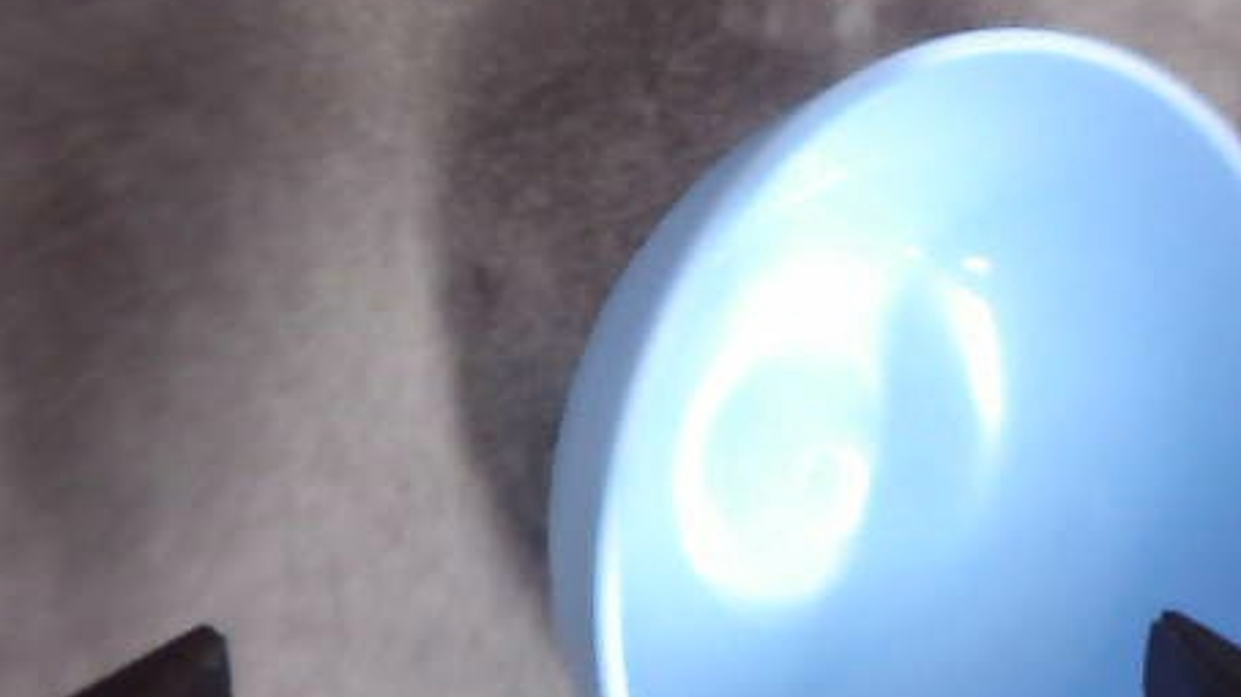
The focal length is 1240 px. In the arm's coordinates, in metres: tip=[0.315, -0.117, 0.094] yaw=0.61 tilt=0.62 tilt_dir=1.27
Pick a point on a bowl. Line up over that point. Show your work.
Bowl: pixel (947, 520)
Going straight down, the gripper lands at: (615, 619)
Offset right in the picture ≈ 0.090 m
Offset up in the picture ≈ 0.001 m
Picture right, in the arm's axes = (cos(yaw), sin(yaw)) = (cos(0.61), sin(0.61)) = (0.820, 0.573)
Picture up, in the arm's axes = (-sin(yaw), cos(yaw)) = (-0.573, 0.820)
Move = offset right * picture right + offset up * picture up = 0.090 * (0.820, 0.573) + 0.001 * (-0.573, 0.820) = (0.073, 0.052) m
Target = tip + move = (0.315, -0.117) + (0.073, 0.052) = (0.388, -0.065) m
Length of the move = sqrt(0.073^2 + 0.052^2) = 0.090 m
Lined up before moving (within 0.02 m)? 0.090 >= 0.02, so no
